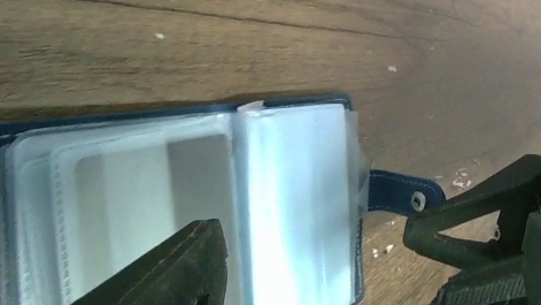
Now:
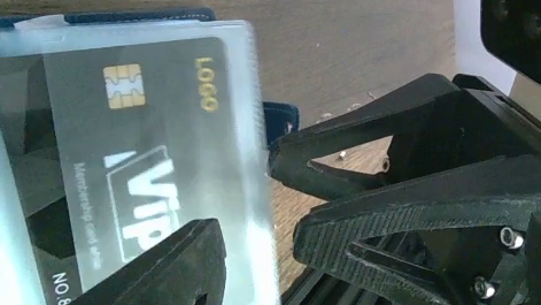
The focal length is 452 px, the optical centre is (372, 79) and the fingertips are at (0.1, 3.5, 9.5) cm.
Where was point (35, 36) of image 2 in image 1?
[246, 116]
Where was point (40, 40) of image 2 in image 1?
[249, 120]
